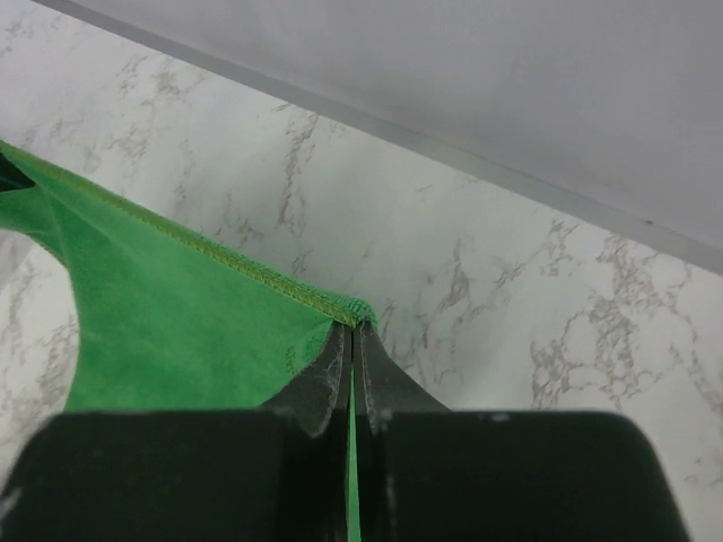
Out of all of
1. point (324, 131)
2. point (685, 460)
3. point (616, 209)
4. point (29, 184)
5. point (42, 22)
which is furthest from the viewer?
point (42, 22)

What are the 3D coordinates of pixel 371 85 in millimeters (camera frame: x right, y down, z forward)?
(9, -142, 334)

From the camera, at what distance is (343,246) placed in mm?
334

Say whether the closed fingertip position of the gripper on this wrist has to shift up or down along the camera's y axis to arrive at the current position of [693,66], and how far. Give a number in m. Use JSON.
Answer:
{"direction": "up", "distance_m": 0.113}

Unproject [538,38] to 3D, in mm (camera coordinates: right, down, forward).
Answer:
(92, -120, 224)

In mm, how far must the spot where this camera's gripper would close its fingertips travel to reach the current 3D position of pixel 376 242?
187

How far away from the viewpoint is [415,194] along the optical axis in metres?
0.34

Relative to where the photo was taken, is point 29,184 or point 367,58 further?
point 367,58

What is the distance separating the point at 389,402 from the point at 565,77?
22.6 cm

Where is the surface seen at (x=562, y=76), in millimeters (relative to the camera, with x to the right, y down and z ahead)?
(109, -106, 236)

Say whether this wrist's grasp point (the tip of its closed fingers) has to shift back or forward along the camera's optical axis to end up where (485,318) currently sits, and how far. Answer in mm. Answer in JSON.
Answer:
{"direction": "forward", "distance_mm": 149}

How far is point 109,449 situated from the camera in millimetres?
33

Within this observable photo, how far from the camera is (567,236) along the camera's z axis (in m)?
0.31

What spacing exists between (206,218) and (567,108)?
0.28 m

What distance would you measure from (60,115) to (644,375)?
54.7 centimetres

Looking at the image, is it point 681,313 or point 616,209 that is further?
point 616,209

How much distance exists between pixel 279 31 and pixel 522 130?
197 mm

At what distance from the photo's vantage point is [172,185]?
0.38 meters

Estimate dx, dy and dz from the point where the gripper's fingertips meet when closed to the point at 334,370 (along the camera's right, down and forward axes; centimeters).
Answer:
(-0.4, 0.2, -4.8)

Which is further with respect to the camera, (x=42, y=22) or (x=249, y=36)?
(x=42, y=22)

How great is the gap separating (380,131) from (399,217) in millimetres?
80

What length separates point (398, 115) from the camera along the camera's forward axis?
0.35 m

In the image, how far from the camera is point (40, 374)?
1.135 ft

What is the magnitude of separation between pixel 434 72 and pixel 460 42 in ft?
0.12

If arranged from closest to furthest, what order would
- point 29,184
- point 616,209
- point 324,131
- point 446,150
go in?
point 29,184 < point 616,209 < point 446,150 < point 324,131

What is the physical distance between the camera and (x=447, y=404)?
0.28m

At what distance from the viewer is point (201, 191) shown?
37.3 cm
